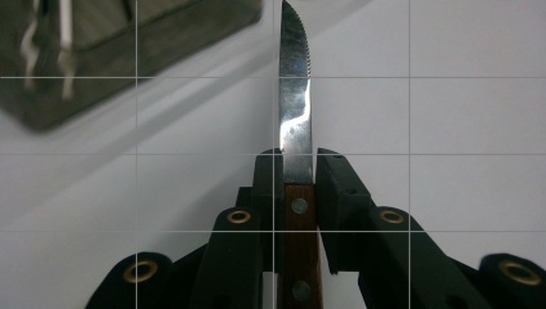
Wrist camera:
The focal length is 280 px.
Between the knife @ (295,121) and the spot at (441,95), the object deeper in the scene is the spot at (441,95).
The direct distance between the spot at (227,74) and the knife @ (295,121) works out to 3.2 in.
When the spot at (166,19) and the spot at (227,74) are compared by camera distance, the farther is the spot at (227,74).
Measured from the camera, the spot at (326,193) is 3.2 in away.
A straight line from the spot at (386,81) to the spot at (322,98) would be 1.7 in long.
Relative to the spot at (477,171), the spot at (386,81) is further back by 1.0 in.
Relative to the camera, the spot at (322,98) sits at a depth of 6.3 in.
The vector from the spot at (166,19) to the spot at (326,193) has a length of 4.6 in.
